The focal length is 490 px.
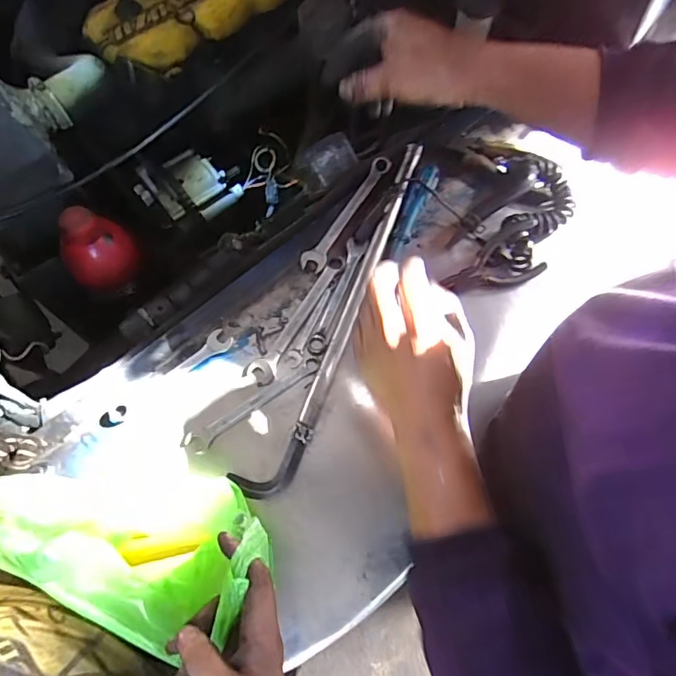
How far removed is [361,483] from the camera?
500 mm

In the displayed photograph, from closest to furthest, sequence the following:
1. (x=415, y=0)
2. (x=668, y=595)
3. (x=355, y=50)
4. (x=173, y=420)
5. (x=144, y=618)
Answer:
(x=668, y=595) → (x=144, y=618) → (x=355, y=50) → (x=173, y=420) → (x=415, y=0)

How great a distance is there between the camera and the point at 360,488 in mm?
498

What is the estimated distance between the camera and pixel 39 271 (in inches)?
23.93

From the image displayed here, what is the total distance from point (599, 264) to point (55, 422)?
609 millimetres

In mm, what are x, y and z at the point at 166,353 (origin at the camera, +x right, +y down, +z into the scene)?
(-184, 17, 528)

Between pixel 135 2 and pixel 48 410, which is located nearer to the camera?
pixel 48 410

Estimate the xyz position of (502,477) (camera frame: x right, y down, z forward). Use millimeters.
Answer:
(143, 121, 428)

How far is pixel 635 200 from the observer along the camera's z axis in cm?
55.8

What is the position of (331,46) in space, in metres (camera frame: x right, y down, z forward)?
(-0.011, -0.467, 0.790)

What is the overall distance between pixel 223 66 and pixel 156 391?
0.57 m

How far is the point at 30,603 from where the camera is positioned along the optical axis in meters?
0.39

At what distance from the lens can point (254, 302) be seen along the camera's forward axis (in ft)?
1.81

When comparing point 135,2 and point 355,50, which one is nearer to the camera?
point 355,50

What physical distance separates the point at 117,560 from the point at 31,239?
0.43 metres

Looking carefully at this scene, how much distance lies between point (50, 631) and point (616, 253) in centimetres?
64.5

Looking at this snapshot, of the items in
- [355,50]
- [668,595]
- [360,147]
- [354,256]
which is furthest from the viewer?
[360,147]

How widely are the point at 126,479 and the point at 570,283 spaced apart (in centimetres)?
51.8

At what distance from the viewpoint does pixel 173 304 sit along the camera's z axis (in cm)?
57.3

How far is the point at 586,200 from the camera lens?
574mm

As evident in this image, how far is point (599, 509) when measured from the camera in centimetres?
23.8

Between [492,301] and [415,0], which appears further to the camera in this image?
[415,0]
